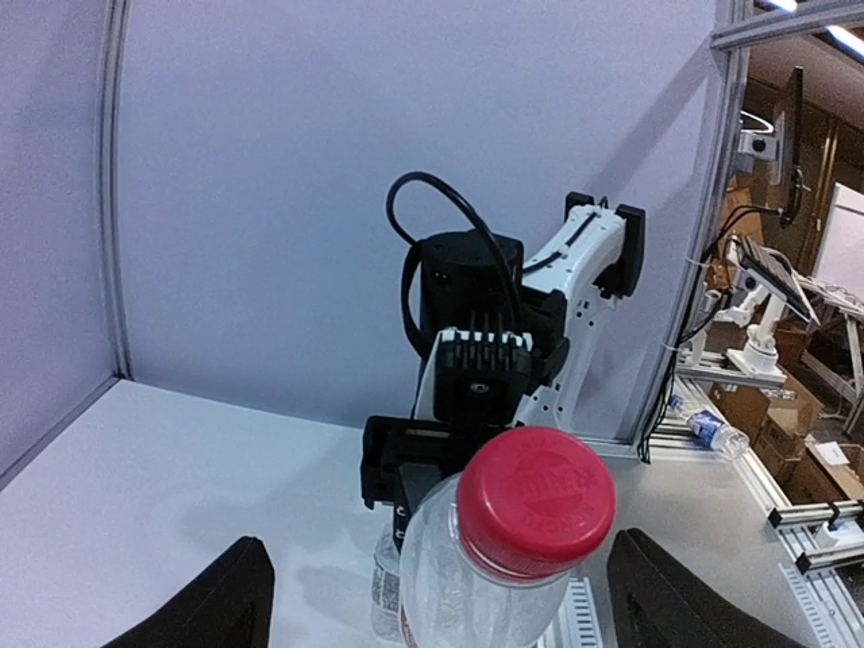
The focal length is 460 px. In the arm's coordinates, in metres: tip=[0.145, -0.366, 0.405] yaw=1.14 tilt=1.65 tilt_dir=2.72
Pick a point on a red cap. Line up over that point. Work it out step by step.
Red cap: at (508, 529)
Spot straight below the gripper: below the picture
Error right in the picture ≈ 0.012 m
Error up in the picture ≈ -0.013 m (measured parallel to the ground, though from here the point appears above the landing spot)
Picture right, in the arm's axes = (cos(yaw), sin(yaw)) = (cos(1.14), sin(1.14)) = (0.418, 0.909)
Picture up, in the arm's axes = (-sin(yaw), cos(yaw)) = (-0.909, 0.418)
Move = error right · picture right + error up · picture up = 0.012 · (0.418, 0.909) + (-0.013) · (-0.909, 0.418) = (0.017, 0.005) m
New position = tip + move = (0.145, -0.366) + (0.017, 0.005) = (0.162, -0.361) m
Length of the move = √(0.017² + 0.005²) = 0.018 m
Lined up already (within 0.02 m)? 0.018 < 0.02, so yes
